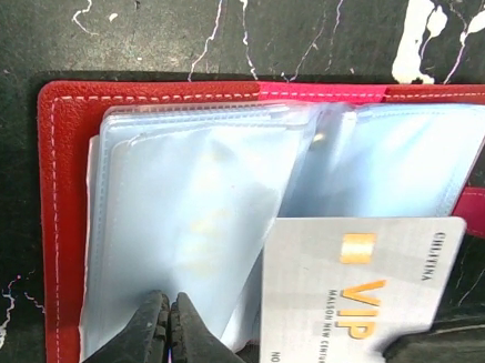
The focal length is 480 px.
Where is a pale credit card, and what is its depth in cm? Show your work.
Position in the image: (354, 276)
Endpoints: (262, 301), (438, 301)
Size in the image = 438 − 262 = 176 px
Real size ≈ 5.6 cm
Depth = focal length × real size ÷ size in the image = 480 × 5.6 ÷ 176 = 15.3 cm
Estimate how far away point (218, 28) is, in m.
0.119
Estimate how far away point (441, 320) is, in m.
0.156
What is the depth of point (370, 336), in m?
0.161
